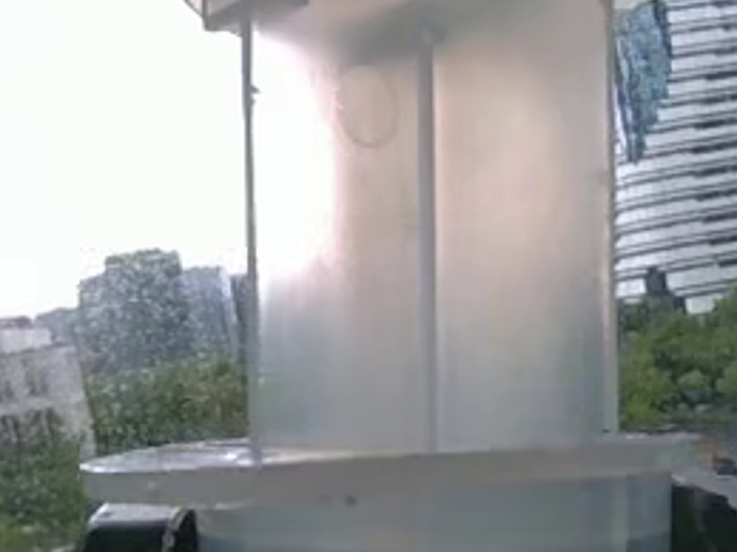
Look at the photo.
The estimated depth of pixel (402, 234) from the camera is 83 millimetres.
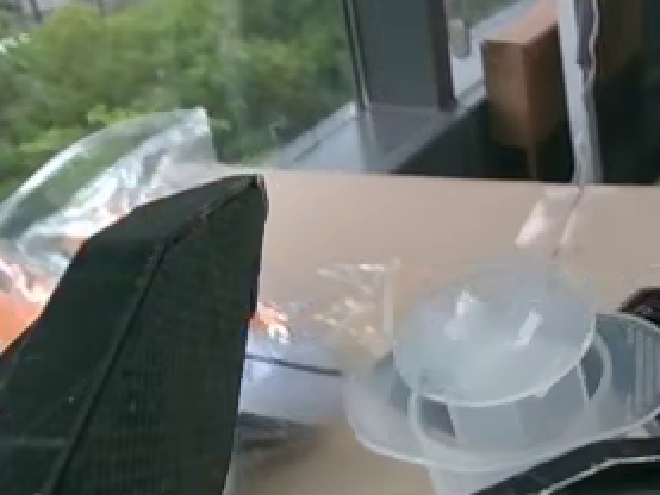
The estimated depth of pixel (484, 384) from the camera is 178 millimetres.
